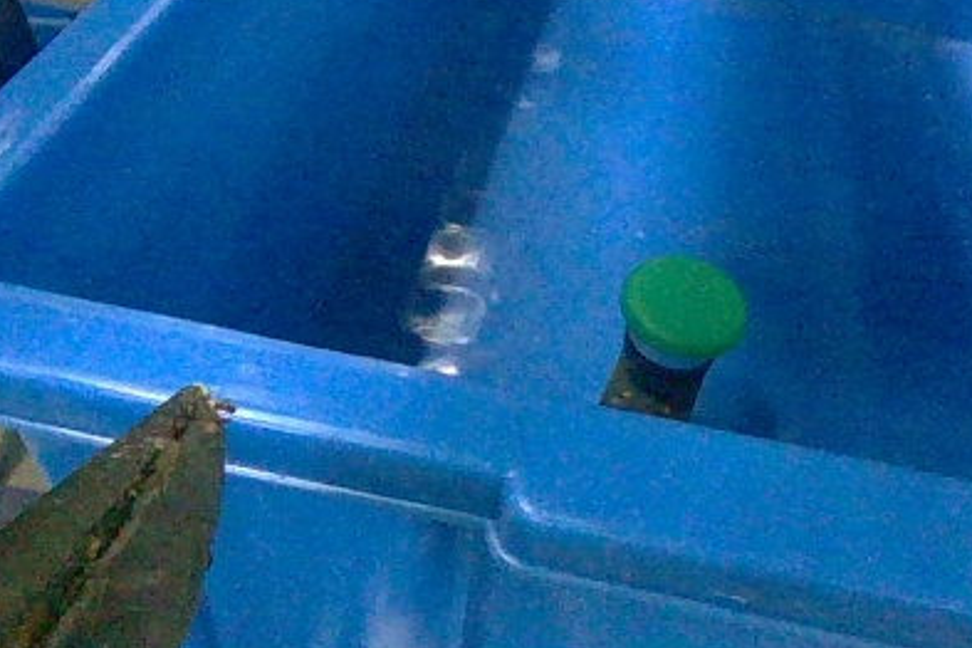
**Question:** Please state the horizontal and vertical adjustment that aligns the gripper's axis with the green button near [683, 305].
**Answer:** Right 3cm and down 11cm.

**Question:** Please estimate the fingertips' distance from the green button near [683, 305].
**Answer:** Around 20cm.

